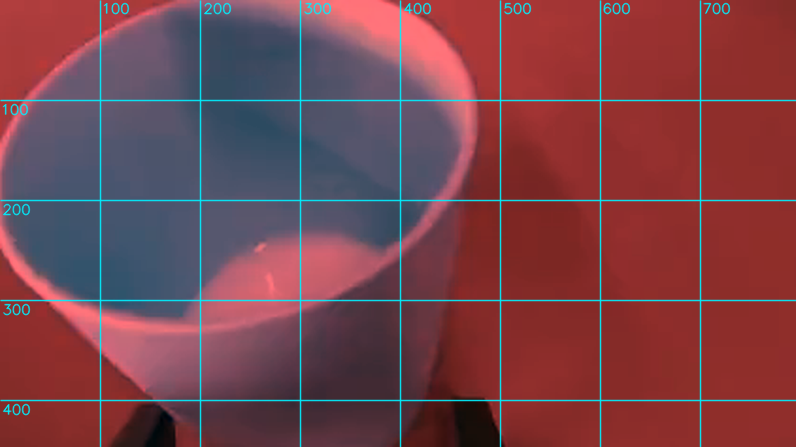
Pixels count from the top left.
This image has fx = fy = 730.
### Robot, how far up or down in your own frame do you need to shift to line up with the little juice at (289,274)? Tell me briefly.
28 millimeters up in the wrist view.

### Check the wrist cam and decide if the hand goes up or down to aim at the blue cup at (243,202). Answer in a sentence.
Nudge it up.

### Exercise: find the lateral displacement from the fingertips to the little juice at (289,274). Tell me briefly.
Close to 8 millimeters to the left.

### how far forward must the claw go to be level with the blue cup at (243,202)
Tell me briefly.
About 15 millimeters.

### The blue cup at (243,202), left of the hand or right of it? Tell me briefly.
Looks like left.

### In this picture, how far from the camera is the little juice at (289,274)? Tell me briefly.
Roughly 171 millimeters from the viewpoint.

